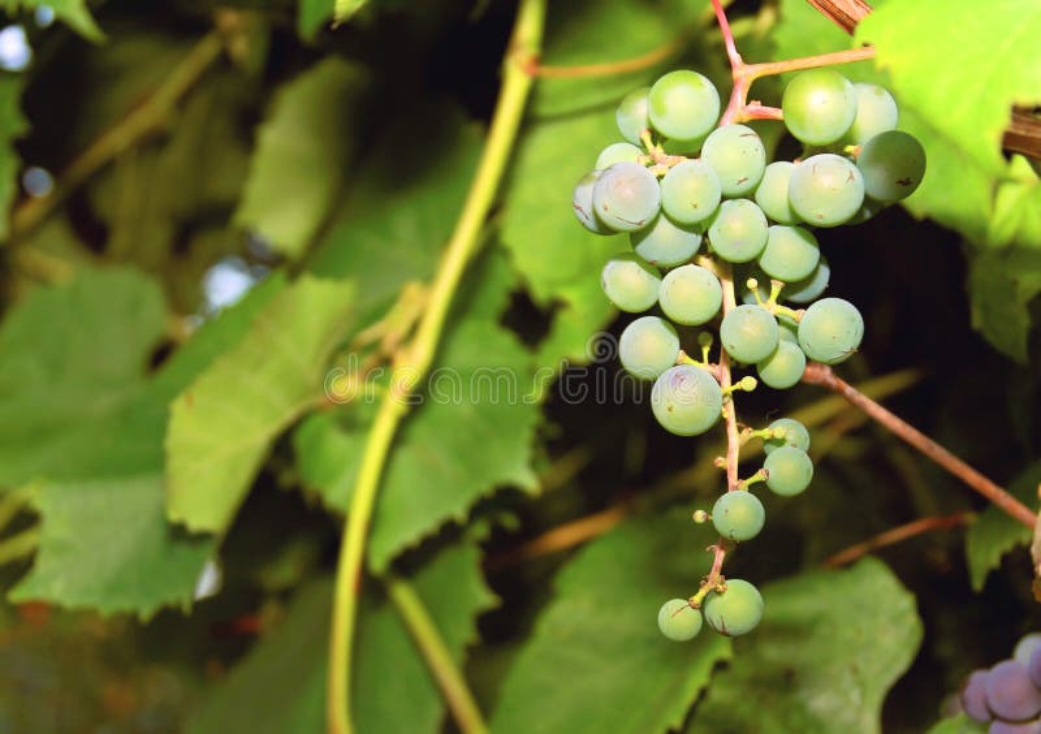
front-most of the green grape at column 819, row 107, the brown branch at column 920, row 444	the green grape
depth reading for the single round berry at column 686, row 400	0.32 meters
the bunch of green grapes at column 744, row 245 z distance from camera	0.33 meters
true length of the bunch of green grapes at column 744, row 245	0.12 meters
